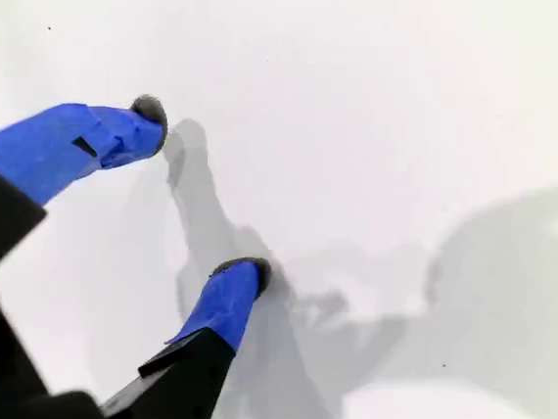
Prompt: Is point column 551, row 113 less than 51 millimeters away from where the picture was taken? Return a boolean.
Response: False

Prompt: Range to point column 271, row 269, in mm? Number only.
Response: 146

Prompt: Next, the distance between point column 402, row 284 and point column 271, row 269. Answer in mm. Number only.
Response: 43

